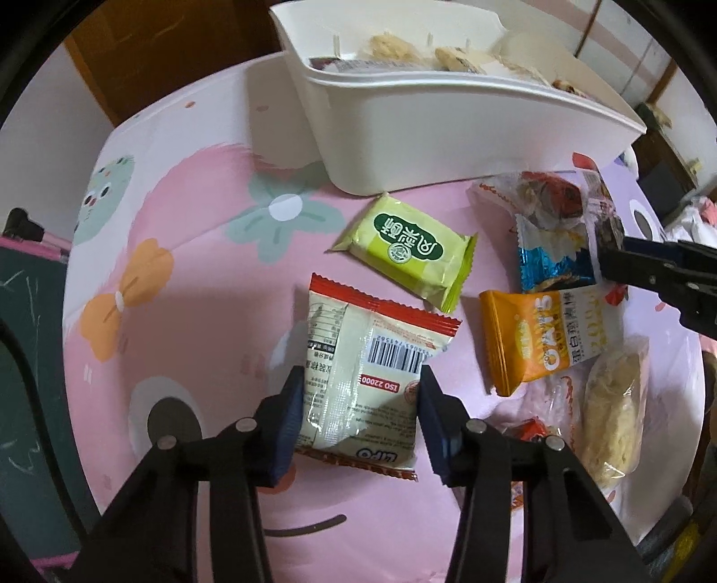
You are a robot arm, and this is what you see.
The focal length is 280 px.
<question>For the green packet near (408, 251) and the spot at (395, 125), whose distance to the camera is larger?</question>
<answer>green packet near (408, 251)</answer>
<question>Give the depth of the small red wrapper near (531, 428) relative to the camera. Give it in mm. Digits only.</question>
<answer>99</answer>
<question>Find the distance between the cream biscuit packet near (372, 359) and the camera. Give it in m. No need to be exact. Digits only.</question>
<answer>0.11</answer>
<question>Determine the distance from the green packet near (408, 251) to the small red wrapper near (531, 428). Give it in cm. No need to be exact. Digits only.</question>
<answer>11</answer>
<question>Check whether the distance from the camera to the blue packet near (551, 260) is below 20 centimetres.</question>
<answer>yes</answer>
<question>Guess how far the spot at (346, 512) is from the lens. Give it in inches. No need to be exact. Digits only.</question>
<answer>4</answer>
